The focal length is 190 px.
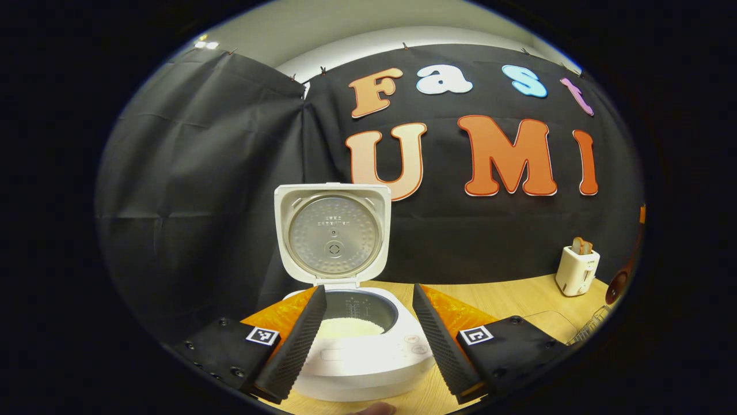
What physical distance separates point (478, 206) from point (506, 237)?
0.172 m

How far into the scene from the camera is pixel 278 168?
32.97 inches

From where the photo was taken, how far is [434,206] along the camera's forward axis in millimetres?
622

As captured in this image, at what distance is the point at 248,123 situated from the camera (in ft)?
2.189

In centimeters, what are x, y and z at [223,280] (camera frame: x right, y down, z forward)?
(-57.4, 31.4, 51.3)

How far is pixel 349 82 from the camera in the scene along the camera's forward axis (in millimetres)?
823

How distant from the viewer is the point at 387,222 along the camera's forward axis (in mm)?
403

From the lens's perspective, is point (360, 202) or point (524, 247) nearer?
point (360, 202)

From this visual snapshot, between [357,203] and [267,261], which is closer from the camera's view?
[357,203]

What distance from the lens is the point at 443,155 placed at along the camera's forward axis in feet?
1.918

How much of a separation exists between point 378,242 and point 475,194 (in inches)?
15.48

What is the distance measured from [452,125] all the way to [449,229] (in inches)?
17.01

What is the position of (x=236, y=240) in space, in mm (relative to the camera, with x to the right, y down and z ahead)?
(-538, 139, 603)

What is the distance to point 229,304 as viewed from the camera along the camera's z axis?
499 millimetres

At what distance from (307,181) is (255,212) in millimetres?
350

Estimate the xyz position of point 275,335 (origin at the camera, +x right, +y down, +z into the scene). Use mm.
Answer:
(-46, 70, 62)

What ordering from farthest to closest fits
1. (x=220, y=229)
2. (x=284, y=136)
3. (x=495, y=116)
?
1. (x=284, y=136)
2. (x=220, y=229)
3. (x=495, y=116)

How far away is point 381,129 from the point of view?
70.4cm

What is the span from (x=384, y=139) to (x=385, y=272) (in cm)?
63.5

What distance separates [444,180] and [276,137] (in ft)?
2.811

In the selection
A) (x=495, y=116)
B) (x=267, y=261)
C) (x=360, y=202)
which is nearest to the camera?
(x=360, y=202)

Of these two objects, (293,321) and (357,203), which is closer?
(293,321)

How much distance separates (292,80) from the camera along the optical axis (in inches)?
37.60
